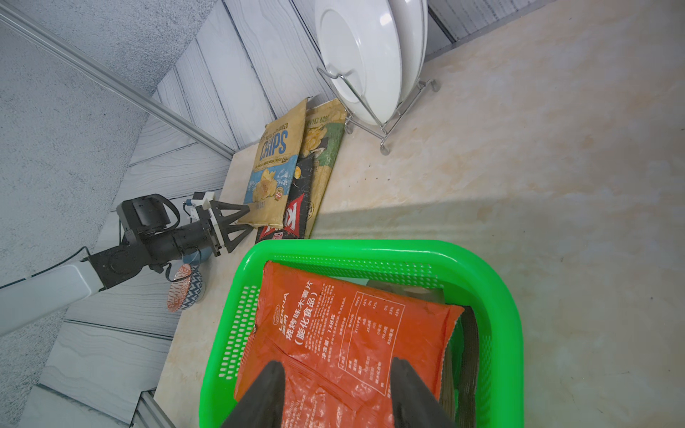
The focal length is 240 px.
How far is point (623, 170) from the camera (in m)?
0.22
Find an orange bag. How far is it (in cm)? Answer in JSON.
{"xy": [334, 327], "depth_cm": 25.2}
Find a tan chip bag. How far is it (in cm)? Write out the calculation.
Position in the image: (282, 138)
Edges: (259, 226), (284, 115)
Size in the image = sqrt((284 - 259)**2 + (226 - 115)**2) = 114 px
Real size ~ 24.8 cm
Distance = focal length * real size / size in the image = 240 * 24.8 / 114 = 52.2 cm
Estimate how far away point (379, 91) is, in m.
0.31
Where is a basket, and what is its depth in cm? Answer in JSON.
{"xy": [426, 263], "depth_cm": 21.7}
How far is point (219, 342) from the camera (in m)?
0.36
